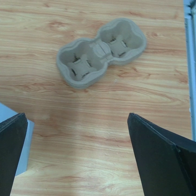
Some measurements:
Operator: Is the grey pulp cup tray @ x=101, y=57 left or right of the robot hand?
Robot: Should be right.
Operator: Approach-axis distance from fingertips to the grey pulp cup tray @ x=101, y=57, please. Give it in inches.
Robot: It's 9.4 inches.
